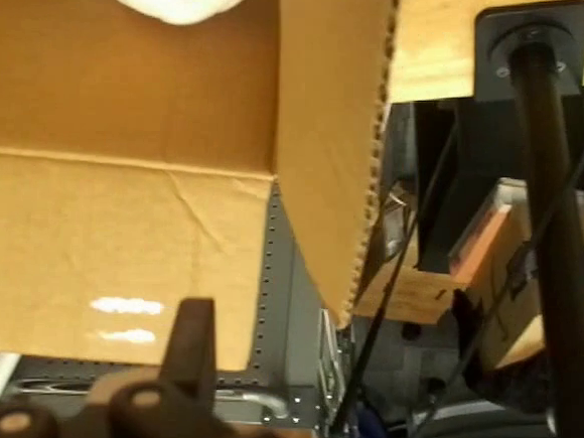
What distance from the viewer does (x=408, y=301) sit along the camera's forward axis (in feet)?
7.059

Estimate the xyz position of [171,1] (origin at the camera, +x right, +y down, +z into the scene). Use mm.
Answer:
(-69, -125, 422)

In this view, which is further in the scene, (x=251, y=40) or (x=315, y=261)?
(x=251, y=40)

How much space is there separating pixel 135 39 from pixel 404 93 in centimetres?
21.7

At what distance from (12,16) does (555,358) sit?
373 millimetres

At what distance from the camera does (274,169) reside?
1.286 feet

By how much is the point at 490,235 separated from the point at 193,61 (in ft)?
3.113

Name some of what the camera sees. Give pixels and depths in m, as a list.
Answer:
- box [31,73]: 0.425 m

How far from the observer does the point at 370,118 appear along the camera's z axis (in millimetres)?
215

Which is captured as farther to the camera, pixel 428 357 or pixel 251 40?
pixel 428 357

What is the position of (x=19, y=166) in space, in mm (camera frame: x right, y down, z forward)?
(-146, -28, 391)

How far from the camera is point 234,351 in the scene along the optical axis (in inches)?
15.74

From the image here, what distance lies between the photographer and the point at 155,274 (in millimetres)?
393

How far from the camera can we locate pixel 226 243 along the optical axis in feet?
1.293

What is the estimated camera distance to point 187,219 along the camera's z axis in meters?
0.393

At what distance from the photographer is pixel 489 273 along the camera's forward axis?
1.291 metres

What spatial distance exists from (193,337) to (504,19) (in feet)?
1.395

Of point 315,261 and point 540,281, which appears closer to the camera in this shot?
point 315,261
